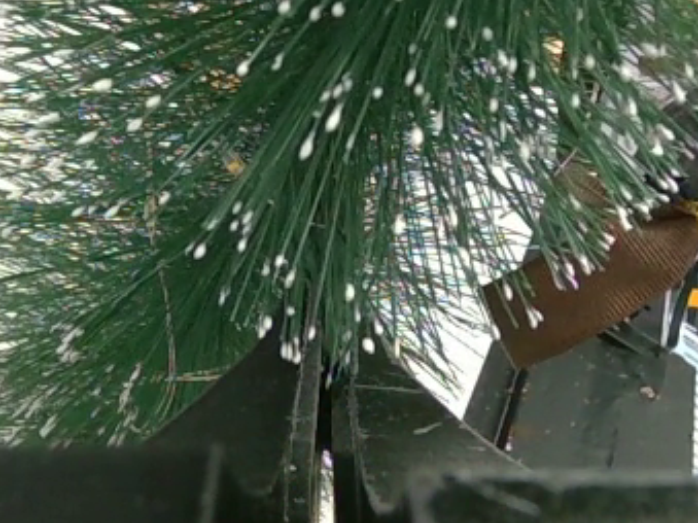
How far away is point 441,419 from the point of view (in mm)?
89

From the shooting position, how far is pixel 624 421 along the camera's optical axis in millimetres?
502

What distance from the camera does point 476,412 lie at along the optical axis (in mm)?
462

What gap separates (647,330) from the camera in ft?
1.856

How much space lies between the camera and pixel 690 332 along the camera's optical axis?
0.595m

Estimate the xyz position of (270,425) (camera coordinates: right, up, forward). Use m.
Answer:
(-0.008, -0.017, 0.085)

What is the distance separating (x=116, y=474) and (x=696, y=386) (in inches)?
22.84

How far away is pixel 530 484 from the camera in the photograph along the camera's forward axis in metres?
0.034

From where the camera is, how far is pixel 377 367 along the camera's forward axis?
103 millimetres

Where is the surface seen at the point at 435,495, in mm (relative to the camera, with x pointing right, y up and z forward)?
(3, -9, 34)

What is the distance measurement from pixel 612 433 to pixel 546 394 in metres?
0.044

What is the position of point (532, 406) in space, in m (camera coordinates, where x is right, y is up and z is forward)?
(0.107, -0.084, 0.481)

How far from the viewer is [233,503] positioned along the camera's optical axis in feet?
0.132

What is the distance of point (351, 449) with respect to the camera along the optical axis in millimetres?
78
